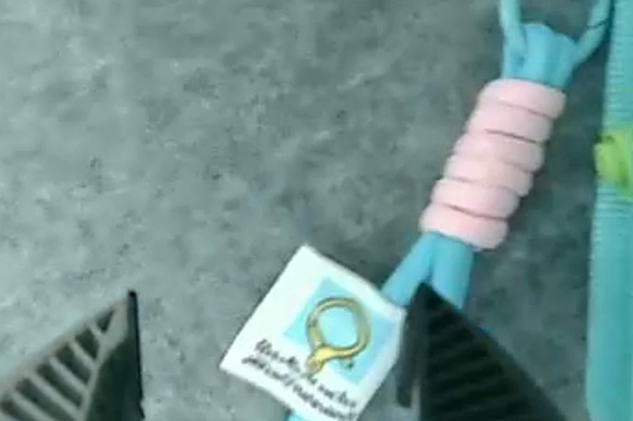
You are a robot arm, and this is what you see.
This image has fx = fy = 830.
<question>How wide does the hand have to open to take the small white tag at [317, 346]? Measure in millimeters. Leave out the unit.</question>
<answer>28</answer>
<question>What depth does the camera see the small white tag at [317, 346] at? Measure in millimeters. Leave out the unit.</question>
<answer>165</answer>
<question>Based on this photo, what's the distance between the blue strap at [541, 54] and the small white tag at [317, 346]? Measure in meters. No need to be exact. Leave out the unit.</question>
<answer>0.07</answer>
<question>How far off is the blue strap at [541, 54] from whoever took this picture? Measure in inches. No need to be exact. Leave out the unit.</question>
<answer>6</answer>
